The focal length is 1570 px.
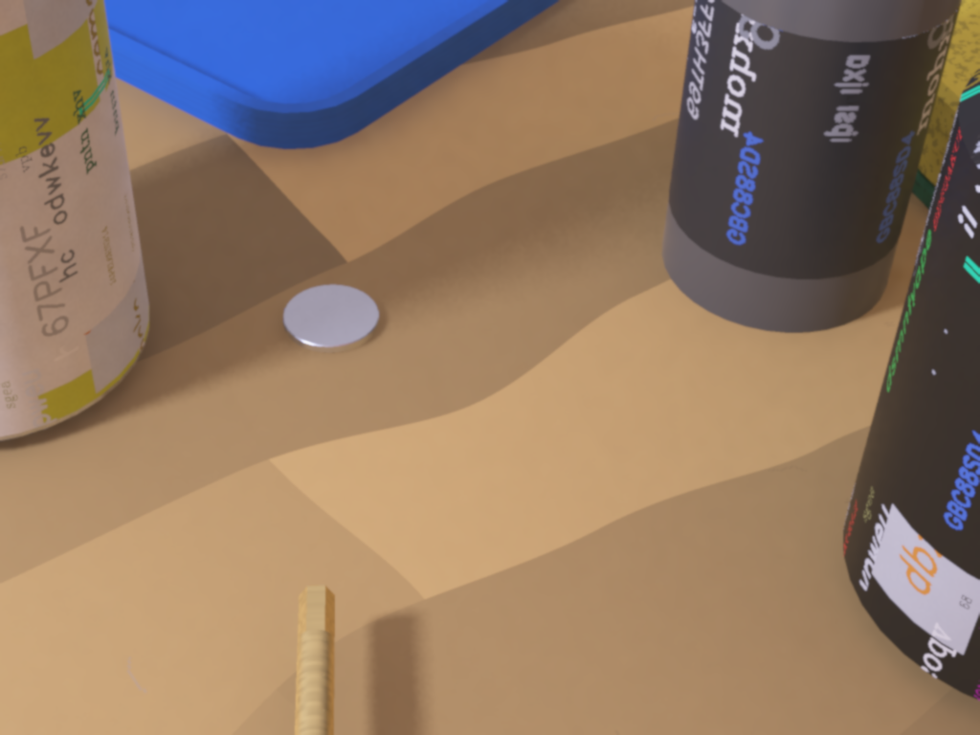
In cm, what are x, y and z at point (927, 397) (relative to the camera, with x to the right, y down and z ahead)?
(6.8, 0.5, 24.2)

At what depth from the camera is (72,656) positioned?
27.0cm

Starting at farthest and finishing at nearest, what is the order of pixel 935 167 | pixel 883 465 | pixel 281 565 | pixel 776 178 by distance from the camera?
1. pixel 935 167
2. pixel 776 178
3. pixel 281 565
4. pixel 883 465

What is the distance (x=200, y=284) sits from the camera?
0.346 metres

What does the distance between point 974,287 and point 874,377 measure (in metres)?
0.108

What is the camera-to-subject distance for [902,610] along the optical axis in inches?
10.42

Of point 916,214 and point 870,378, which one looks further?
point 916,214

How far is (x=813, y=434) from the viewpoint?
31.7 centimetres

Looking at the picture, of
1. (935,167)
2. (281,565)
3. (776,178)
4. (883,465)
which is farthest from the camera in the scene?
(935,167)

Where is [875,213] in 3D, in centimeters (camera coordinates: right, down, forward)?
(7.9, -3.2, 32.3)

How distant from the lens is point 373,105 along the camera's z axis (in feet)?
1.287

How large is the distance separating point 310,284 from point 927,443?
152mm

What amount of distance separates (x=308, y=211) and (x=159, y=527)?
0.332ft

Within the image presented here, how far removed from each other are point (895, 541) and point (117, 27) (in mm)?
260

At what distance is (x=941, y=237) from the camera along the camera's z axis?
0.232m

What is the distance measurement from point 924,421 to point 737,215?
0.298 feet

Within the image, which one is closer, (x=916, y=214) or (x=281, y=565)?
(x=281, y=565)

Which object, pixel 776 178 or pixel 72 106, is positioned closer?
pixel 72 106

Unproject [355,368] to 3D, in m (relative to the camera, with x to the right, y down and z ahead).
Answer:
(-0.028, 0.000, 0.327)

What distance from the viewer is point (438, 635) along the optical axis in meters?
0.276

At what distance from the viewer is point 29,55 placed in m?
0.258

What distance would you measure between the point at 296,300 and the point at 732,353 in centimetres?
9.5

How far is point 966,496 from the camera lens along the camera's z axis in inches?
9.48
